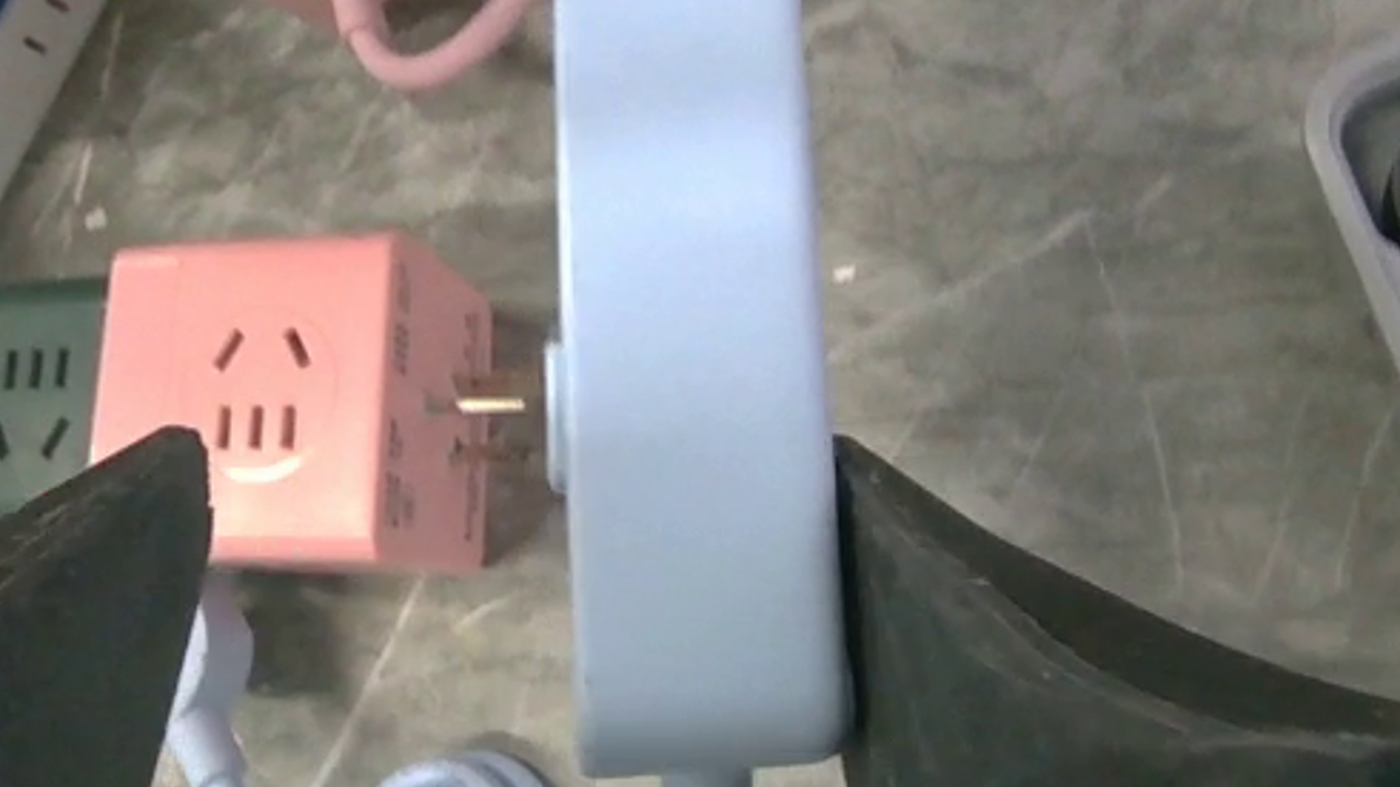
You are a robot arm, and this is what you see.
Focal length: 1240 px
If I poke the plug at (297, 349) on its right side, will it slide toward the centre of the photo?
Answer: no
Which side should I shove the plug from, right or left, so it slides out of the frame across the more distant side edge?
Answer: left
